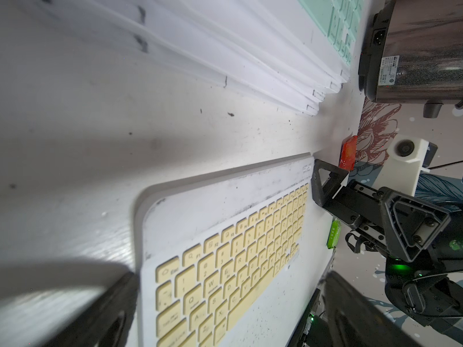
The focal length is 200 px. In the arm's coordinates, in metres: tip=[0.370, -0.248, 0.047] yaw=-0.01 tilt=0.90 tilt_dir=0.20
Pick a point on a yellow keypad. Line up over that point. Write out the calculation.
Yellow keypad: pixel (216, 278)
Where the gripper would land: (187, 250)
Gap right in the image ≈ 0.021 m
Gap up in the image ≈ -0.037 m
Image right, in the arm's axes = (cos(yaw), sin(yaw)) = (cos(-0.01), sin(-0.01)) = (1.000, -0.010)
Image up, in the arm's axes = (-sin(yaw), cos(yaw)) = (0.010, 1.000)
Move = gap right × image right + gap up × image up = 0.021 × (1.000, -0.010) + (-0.037) × (0.010, 1.000) = (0.021, -0.037) m
Target = tip + move = (0.370, -0.248) + (0.021, -0.037) = (0.391, -0.285) m
Length of the move = √(0.021² + (-0.037)²) = 0.043 m
Lined up to begin with (within 0.02 m)? 0.043 ≥ 0.02, so no
